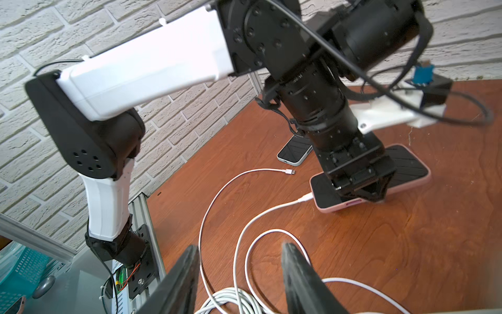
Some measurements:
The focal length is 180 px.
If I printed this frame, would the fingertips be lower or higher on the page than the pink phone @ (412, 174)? Lower.
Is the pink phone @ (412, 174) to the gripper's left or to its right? Right.
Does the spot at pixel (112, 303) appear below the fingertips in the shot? Yes.
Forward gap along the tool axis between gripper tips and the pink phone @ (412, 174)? 14.6 cm.
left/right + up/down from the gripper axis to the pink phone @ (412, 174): 23.3 cm to the right / 4.5 cm down.
